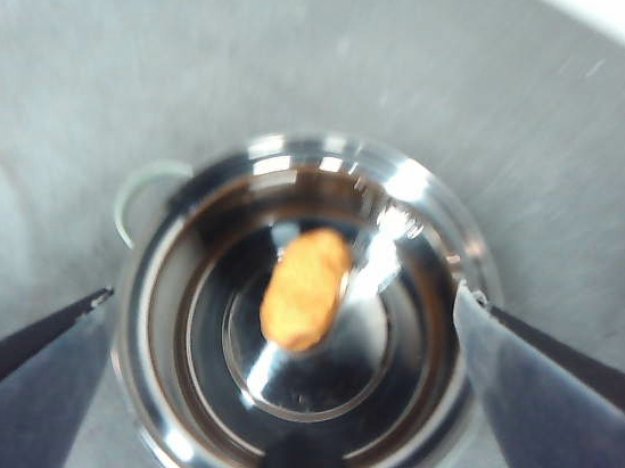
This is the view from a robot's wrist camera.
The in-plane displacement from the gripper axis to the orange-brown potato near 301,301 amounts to 0.004 meters to the right and 0.117 meters down.
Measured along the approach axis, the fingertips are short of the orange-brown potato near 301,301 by 0.186 meters.
